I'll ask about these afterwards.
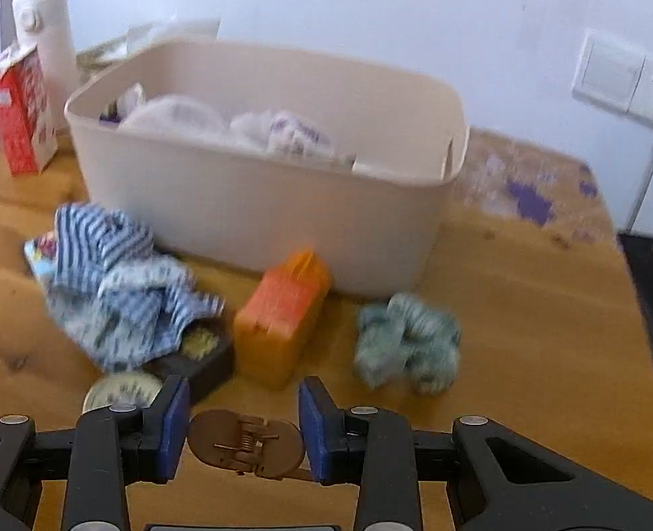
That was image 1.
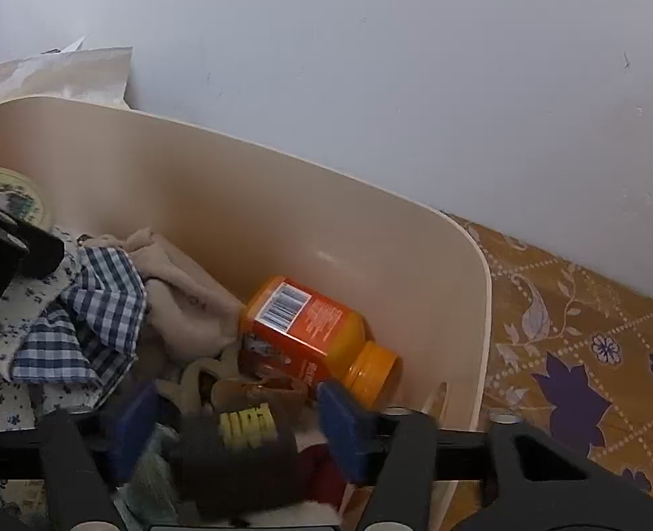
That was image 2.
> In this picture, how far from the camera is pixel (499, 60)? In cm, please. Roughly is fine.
32cm.
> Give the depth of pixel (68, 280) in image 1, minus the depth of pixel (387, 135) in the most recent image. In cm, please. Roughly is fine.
-10cm.
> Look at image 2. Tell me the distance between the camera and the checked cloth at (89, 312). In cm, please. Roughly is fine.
19cm.
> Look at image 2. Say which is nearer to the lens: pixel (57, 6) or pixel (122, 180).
Pixel (122, 180).
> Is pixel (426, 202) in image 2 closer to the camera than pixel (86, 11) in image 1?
Yes.
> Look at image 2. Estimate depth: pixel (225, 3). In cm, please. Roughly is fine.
34cm.
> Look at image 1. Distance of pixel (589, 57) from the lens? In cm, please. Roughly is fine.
51cm.
